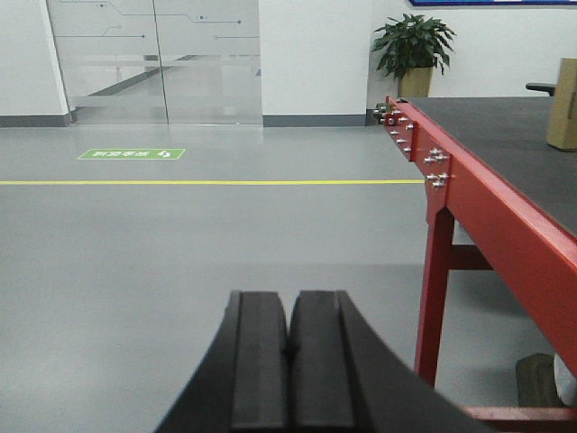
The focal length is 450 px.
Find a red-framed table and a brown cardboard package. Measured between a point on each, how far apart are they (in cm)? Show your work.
Red-framed table: pixel (470, 180), depth ≈ 74.1 cm
Brown cardboard package: pixel (563, 103), depth ≈ 85.5 cm
Offset in the image plane ≈ 26.6 cm
Depth offset = 85.5 - 74.1 = 11.4 cm
Straight-line distance = √(offset in the image plane² + depth offset²) = √(26.6² + 11.4²) = 28.9 cm
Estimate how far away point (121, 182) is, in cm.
281.4
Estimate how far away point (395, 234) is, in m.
2.135
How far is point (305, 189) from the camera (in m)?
2.658
